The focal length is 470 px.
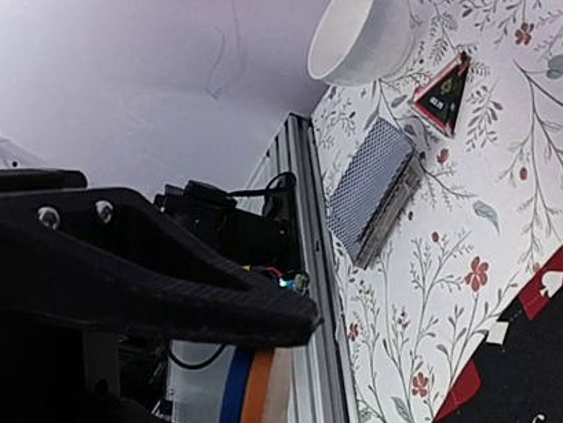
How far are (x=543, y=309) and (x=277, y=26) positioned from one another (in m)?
0.481

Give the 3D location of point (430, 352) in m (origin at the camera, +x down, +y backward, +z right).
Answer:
(0.086, -0.269, 0.091)

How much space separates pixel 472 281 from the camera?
0.256 meters

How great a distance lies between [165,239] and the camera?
0.122 m

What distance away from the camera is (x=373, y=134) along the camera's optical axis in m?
0.366

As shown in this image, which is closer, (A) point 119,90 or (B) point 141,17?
(B) point 141,17

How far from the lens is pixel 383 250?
1.154ft

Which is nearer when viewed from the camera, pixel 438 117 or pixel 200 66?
pixel 438 117

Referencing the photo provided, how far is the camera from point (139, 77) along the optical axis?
0.611 m

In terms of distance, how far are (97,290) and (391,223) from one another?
11.42 inches

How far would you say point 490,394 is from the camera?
212mm

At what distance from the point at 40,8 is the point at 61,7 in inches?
1.19

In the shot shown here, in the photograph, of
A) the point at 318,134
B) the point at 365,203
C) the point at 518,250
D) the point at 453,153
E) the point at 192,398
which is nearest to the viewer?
the point at 518,250

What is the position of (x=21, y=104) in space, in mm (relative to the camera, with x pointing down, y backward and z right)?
(-165, -623, -392)

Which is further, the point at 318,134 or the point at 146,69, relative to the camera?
the point at 146,69

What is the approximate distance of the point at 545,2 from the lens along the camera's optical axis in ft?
0.835

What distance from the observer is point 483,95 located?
0.958 feet

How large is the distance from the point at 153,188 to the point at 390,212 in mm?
506

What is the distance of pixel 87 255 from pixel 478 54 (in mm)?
312

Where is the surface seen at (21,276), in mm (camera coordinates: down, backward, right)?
(12, -85, -53)

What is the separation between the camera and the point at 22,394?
0.355 feet

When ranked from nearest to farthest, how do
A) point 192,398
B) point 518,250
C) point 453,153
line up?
point 518,250 → point 453,153 → point 192,398

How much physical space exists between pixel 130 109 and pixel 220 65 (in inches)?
5.93
